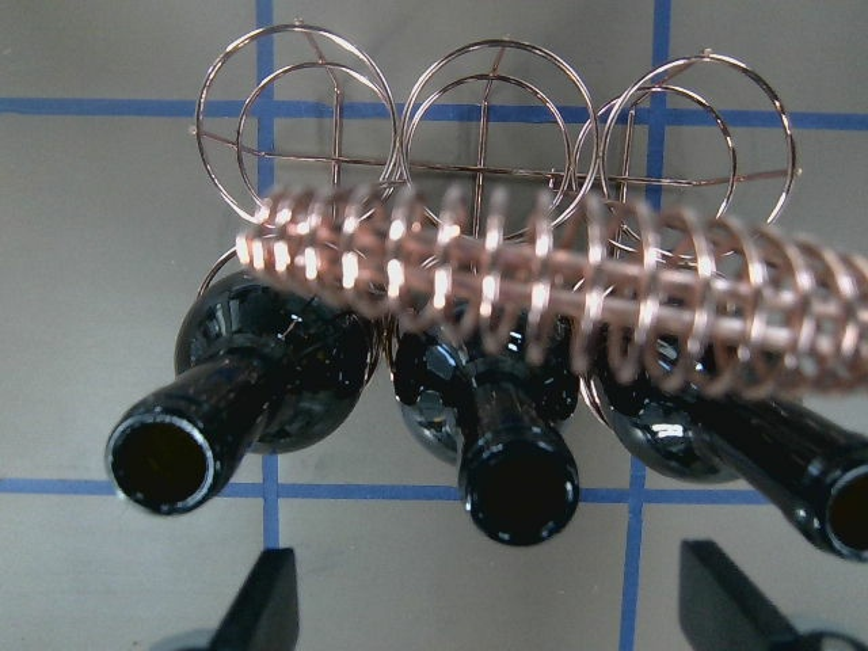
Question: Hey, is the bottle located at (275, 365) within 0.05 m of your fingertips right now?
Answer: No

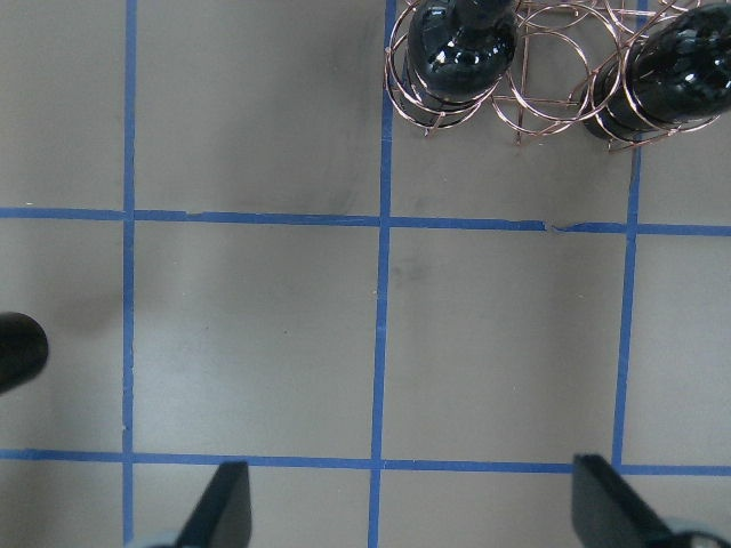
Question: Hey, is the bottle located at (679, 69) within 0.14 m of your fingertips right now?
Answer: No

